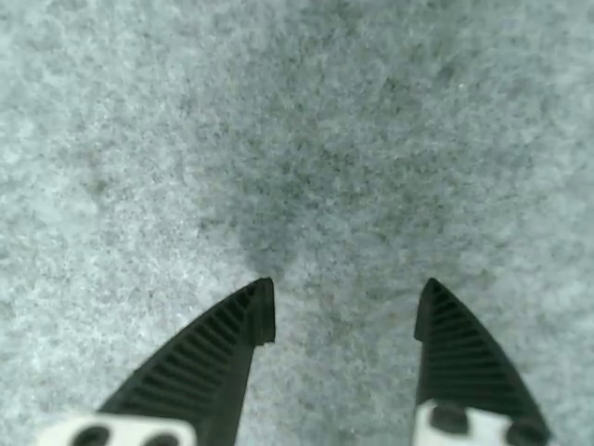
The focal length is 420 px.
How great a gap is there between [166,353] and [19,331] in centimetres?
7.8

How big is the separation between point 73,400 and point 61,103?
0.099 meters

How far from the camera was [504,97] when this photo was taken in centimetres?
11.4

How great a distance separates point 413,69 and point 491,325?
3.31 inches

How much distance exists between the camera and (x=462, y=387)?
8.3 centimetres

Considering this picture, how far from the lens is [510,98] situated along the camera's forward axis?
0.114 meters

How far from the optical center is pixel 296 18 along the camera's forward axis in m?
0.108

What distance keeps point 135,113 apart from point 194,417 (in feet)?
0.263

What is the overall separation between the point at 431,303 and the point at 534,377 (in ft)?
0.203

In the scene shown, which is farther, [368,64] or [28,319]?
[28,319]

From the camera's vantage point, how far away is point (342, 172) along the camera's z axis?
0.396 feet

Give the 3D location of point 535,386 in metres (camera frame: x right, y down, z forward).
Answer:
(0.082, 0.055, 0.144)

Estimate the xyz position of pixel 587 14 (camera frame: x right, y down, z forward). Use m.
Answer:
(0.076, -0.055, 0.108)

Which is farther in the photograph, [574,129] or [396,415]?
[396,415]

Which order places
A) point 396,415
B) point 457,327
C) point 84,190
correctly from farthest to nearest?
1. point 396,415
2. point 84,190
3. point 457,327

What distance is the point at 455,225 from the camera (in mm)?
126

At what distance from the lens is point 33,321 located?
13.6 centimetres

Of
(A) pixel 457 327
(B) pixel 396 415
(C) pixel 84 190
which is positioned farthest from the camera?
(B) pixel 396 415

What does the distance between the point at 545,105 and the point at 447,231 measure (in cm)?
4.3

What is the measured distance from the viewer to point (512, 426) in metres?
0.073

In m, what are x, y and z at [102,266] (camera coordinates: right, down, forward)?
(-0.059, 0.013, 0.130)

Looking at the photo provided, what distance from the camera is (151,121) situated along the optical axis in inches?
4.58

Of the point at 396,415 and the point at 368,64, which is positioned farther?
the point at 396,415
